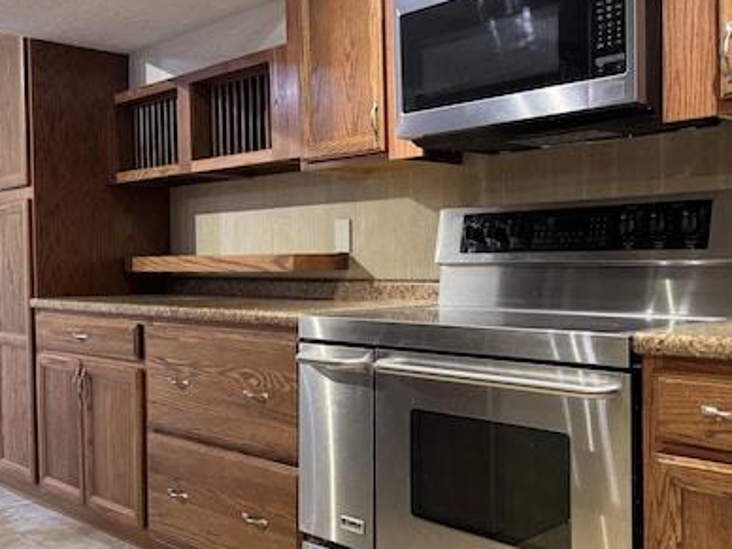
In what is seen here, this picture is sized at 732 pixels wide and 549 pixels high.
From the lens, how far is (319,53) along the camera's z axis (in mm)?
2736

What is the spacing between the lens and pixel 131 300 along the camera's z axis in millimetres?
3405

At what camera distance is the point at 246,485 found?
258cm

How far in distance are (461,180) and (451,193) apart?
0.06 metres

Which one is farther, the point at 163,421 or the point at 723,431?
the point at 163,421

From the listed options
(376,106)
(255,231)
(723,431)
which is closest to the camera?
(723,431)

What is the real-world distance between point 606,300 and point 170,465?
4.97ft

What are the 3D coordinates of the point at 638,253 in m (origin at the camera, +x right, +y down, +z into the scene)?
(0.68, -0.05, 2.16)

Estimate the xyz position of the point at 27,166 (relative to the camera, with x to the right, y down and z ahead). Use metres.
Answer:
(-1.40, -0.45, 3.85)

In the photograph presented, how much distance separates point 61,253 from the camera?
387cm

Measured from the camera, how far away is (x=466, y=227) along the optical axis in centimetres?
260

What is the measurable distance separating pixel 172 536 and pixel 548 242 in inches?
60.9

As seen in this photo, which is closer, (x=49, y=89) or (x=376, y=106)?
(x=376, y=106)

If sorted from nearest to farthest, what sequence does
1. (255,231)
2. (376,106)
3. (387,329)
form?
(387,329), (376,106), (255,231)

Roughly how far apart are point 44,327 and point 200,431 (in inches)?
49.6

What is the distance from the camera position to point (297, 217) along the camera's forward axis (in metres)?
3.37

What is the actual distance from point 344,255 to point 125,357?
2.70ft

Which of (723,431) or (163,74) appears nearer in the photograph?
(723,431)

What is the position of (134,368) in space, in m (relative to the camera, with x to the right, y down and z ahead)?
(-0.77, 0.32, 3.07)

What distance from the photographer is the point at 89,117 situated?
4.00 m

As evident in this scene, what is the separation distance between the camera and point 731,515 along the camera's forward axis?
1493 mm

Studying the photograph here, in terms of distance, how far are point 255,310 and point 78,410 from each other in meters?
1.21

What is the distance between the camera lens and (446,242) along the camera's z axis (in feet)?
8.67
